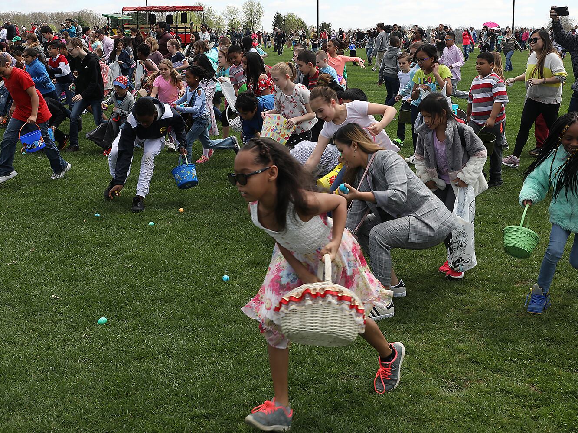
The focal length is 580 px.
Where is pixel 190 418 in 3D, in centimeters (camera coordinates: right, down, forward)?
(-61, 126, 362)

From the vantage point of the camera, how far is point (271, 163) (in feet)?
10.2

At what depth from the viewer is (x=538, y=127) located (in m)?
9.83

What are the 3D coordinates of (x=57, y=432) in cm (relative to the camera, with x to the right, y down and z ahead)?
(-140, 130, 350)

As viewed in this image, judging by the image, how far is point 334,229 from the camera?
10.7ft

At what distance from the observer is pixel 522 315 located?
4827 millimetres

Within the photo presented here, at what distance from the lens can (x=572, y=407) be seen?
3.62 m

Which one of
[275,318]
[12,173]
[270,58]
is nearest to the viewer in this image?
[275,318]

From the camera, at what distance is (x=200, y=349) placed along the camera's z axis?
4372 mm

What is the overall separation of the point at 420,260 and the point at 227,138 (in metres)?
4.08

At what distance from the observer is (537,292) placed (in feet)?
15.8

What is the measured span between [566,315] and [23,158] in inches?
362

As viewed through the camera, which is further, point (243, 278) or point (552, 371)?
point (243, 278)

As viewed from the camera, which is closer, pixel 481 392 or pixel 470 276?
pixel 481 392

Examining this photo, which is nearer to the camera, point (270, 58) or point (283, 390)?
point (283, 390)

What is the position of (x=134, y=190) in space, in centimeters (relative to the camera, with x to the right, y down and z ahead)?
(-231, -39, 867)

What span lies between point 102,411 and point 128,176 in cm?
613

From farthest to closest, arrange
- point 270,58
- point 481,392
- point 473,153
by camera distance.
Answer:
point 270,58, point 473,153, point 481,392

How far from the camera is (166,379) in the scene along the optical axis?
4.01 meters

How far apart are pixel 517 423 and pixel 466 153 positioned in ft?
8.44

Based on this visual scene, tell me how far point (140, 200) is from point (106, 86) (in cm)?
736

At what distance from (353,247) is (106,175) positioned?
6.86 meters

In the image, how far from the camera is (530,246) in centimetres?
440
